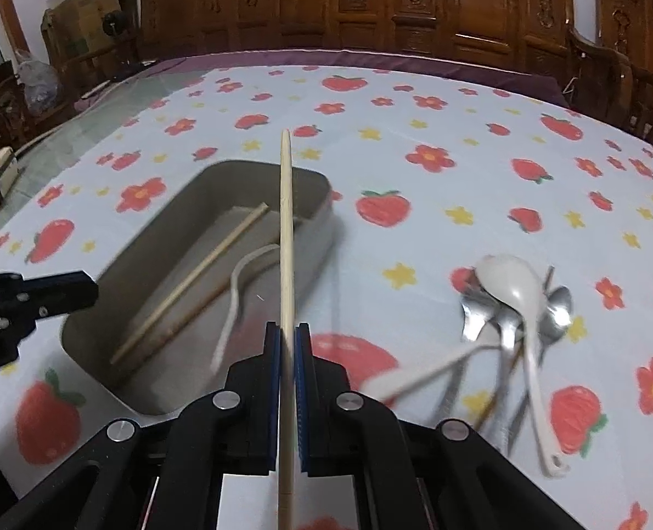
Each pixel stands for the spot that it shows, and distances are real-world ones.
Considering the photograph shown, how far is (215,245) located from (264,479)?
0.198m

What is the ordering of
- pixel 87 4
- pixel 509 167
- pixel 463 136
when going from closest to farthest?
pixel 509 167, pixel 463 136, pixel 87 4

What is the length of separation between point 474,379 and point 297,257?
0.457 ft

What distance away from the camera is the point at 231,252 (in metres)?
0.278

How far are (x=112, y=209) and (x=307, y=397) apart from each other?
0.374 metres

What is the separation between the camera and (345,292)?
0.247 metres

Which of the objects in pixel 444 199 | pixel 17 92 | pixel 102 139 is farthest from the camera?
pixel 17 92

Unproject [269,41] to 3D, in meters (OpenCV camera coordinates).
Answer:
(-0.222, -0.965, 1.213)

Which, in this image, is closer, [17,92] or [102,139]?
[102,139]

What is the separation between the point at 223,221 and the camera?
305mm

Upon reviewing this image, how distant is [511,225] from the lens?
0.280 m

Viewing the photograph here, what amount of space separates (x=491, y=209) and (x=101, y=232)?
41.2 cm

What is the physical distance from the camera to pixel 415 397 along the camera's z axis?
0.627ft

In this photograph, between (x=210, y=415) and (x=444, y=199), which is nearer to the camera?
(x=210, y=415)

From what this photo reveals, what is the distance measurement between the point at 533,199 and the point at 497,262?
0.437ft

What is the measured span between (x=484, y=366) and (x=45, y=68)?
2.188 meters

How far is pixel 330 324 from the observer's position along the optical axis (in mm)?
230

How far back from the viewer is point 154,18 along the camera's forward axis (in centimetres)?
132.0

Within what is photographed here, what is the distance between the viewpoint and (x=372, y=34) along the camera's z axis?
1.045 m

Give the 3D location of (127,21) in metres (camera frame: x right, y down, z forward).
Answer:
(-1.017, -1.303, 1.205)

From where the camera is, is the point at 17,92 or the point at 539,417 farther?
the point at 17,92

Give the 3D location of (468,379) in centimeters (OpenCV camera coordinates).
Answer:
(9.2, 7.3, 19.4)

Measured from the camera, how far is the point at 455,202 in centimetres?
30.4
